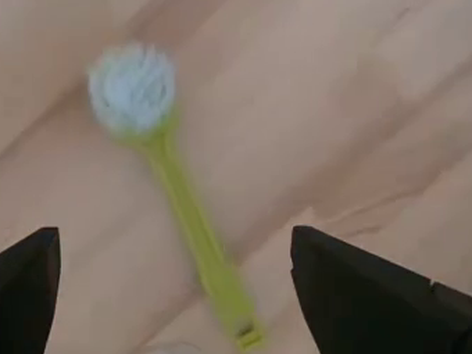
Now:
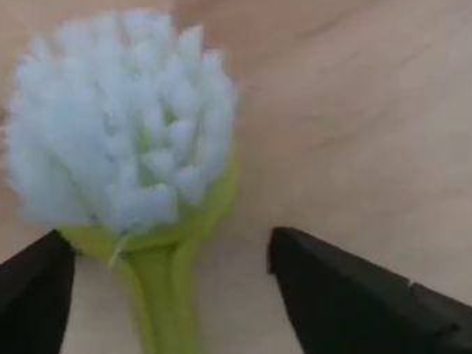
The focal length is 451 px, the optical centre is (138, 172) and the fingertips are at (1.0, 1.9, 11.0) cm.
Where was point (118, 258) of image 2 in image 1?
[141, 145]
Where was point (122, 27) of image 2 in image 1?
[127, 55]
